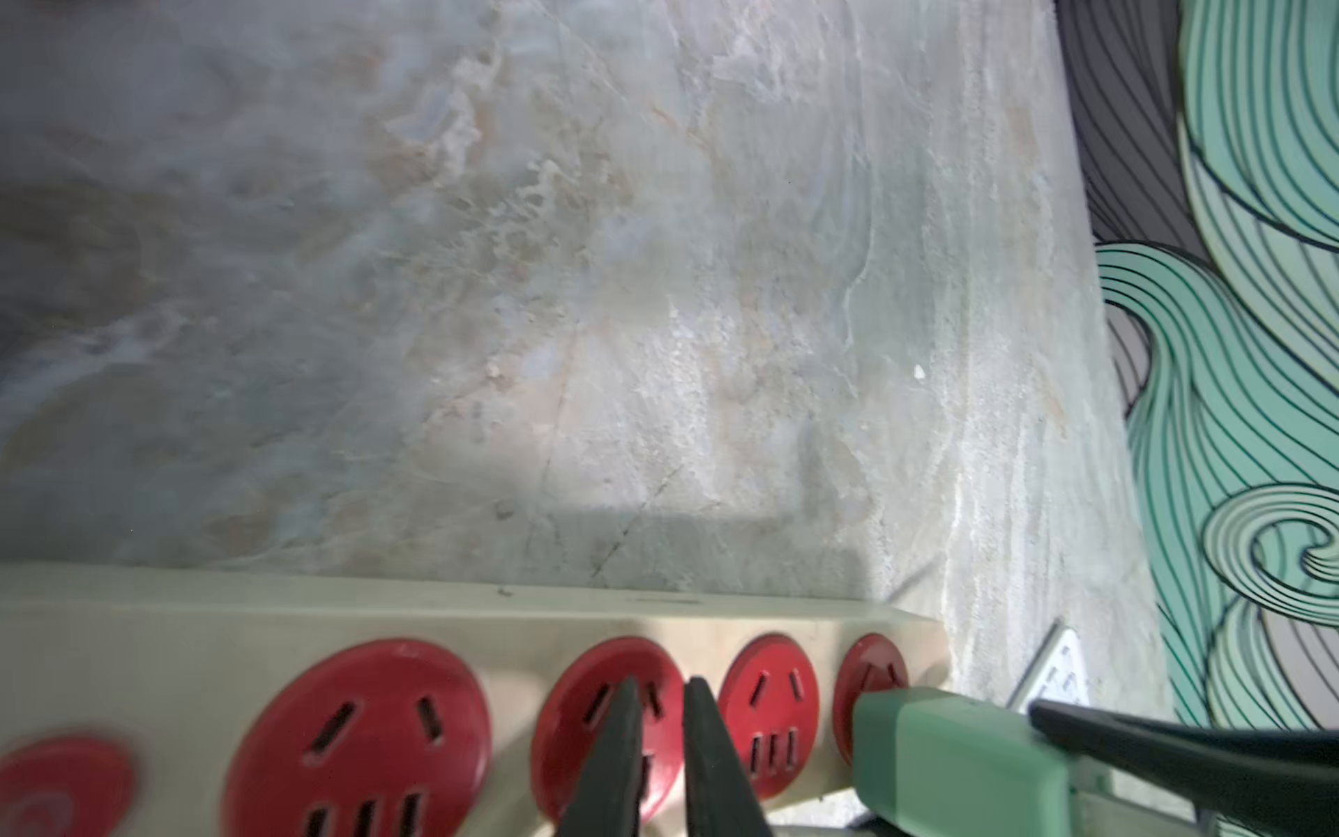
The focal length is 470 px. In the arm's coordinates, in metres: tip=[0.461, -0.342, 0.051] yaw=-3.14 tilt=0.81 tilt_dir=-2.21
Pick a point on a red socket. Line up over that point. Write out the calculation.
Red socket: pixel (562, 731)
Spot straight below the gripper: (640, 680)
Gap right in the image: about -0.018 m
Gap up in the image: about -0.006 m
Image right, in the arm's axes = (cos(yaw), sin(yaw)) = (cos(-3.14), sin(-3.14)) = (-1.000, -0.002)
Image up, in the arm's axes = (-sin(yaw), cos(yaw)) = (0.002, -1.000)
Move = gap right * image right + gap up * image up = -0.018 * (-1.000, -0.002) + (-0.006) * (0.002, -1.000) = (0.018, 0.006) m
New position = tip + move = (0.461, -0.342) + (0.018, 0.006) = (0.479, -0.336) m
Distance to move = sqrt(0.018^2 + 0.006^2) = 0.019 m
Lined up before moving (within 0.02 m)? 0.019 < 0.02, so yes
